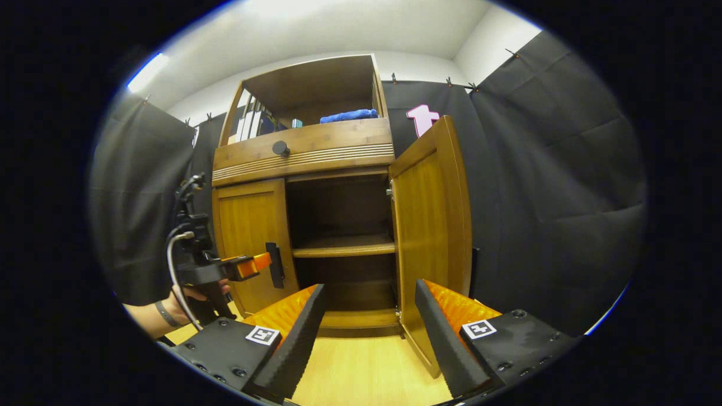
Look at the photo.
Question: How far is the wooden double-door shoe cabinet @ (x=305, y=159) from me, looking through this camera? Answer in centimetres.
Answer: Its depth is about 49cm.

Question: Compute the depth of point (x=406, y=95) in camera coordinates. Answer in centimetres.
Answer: Depth: 101cm.

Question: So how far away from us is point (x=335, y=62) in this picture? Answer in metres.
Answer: I'd say 0.59m.

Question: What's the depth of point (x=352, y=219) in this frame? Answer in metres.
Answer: 0.86m from the camera.

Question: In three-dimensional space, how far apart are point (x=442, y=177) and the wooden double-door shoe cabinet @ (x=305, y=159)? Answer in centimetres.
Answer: 39cm

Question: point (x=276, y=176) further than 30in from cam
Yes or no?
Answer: No

